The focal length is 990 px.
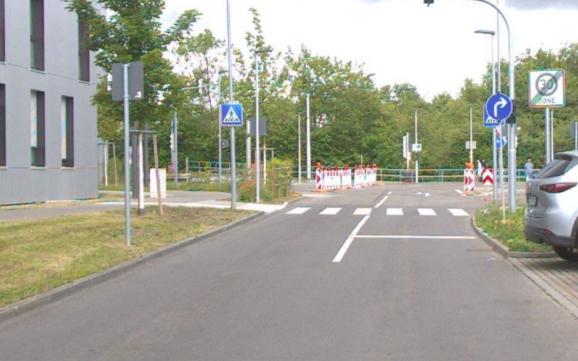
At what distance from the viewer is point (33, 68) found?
31473 mm

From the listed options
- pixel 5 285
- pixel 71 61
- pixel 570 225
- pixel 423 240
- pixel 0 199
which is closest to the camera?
pixel 5 285

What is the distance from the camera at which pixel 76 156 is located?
112 feet

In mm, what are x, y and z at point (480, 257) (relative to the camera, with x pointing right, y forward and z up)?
(3189, 16387, -1226)

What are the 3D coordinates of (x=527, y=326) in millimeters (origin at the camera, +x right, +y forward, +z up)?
(2237, 9188, -1310)

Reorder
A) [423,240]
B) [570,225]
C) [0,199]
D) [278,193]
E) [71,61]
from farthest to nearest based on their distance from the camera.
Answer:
[278,193] → [71,61] → [0,199] → [423,240] → [570,225]

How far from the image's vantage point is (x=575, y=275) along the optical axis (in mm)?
13121

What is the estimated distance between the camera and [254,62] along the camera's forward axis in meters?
39.7

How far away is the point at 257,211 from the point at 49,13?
8.80m

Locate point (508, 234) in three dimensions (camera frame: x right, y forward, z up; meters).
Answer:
(4.05, 18.15, -0.96)

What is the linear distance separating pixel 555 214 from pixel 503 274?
43.1 inches

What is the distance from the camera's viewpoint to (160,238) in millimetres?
18767

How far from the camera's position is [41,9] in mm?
31770

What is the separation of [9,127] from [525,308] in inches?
850

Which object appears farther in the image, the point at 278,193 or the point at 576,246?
the point at 278,193

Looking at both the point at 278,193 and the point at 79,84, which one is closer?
the point at 79,84

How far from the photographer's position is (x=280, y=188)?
3725cm

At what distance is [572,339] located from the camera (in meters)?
8.48

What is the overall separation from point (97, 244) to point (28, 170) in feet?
46.1

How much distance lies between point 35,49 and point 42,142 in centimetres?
274

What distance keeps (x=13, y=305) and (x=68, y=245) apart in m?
6.31

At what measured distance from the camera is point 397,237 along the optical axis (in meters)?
20.9

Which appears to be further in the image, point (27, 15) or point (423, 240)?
point (27, 15)
